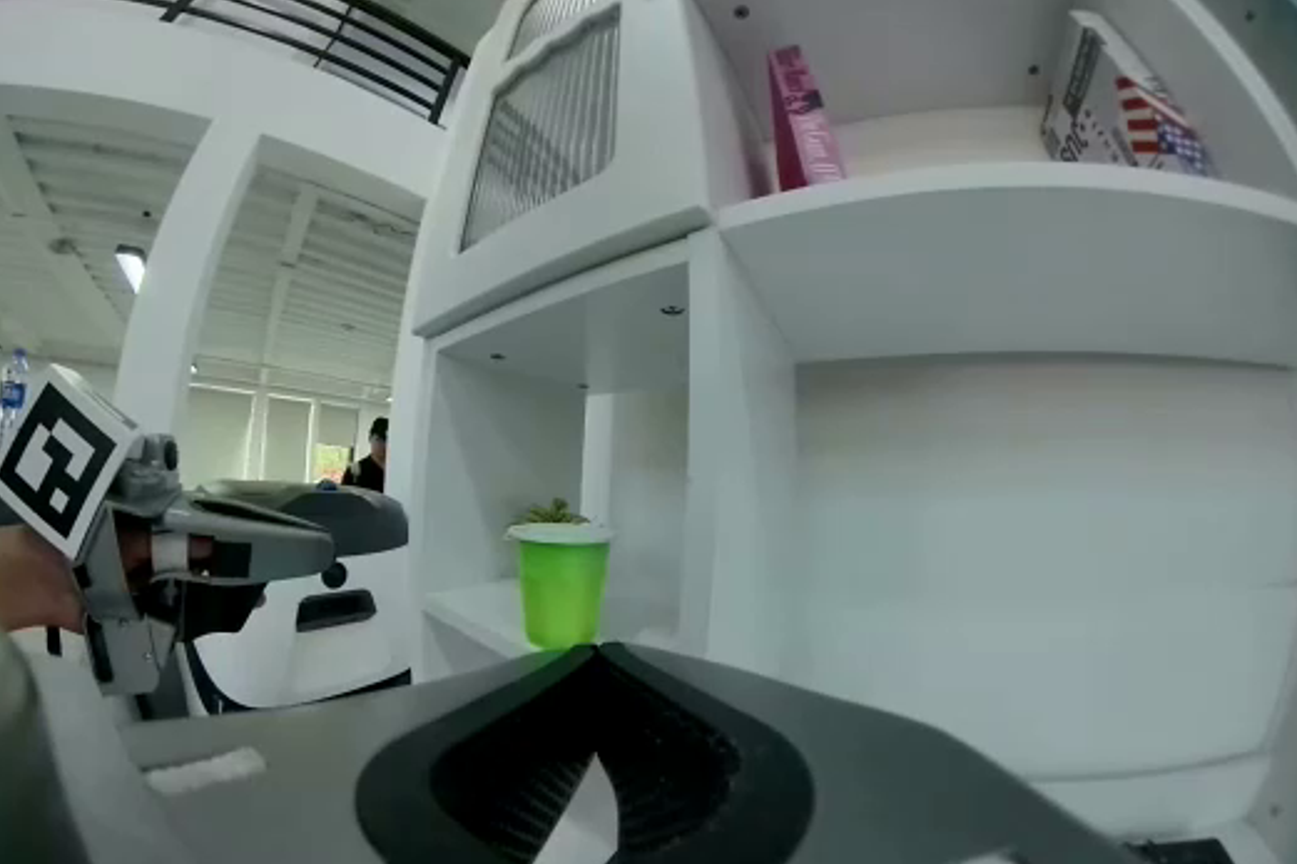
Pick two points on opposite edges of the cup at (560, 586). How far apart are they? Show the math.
True span ≈ 5.4 cm
Edge pixels: (521, 586), (603, 586)
Apparent span = 603 - 521 = 82 px
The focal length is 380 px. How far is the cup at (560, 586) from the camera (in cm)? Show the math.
Depth = focal length · true span / apparent span = 380 · 5.4 / 82 = 25.0 cm
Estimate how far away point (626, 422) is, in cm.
54.5
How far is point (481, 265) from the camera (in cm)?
26.8
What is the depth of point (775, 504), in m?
0.258
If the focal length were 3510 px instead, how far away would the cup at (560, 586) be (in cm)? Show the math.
Depth = focal length · true span / apparent span = 3510 · 5.4 / 82 = 231.1 cm
